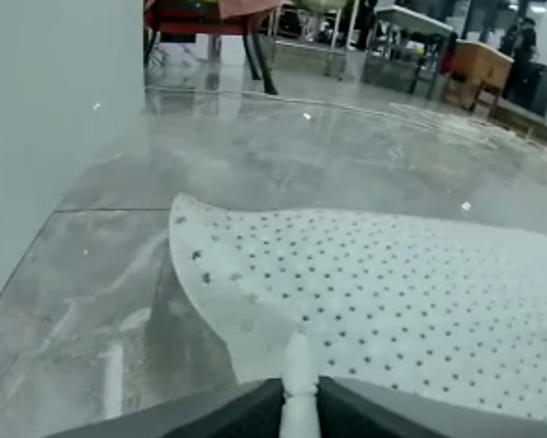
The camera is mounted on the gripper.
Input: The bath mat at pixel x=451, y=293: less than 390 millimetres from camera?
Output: yes
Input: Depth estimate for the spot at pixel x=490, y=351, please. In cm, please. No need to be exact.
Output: 13 centimetres
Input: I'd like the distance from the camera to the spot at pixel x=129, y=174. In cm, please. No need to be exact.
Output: 34 centimetres
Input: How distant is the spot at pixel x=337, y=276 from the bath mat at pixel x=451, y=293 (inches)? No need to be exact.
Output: 4 inches
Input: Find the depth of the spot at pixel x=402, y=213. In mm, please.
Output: 325 millimetres
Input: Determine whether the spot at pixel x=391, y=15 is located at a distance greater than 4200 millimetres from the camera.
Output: no
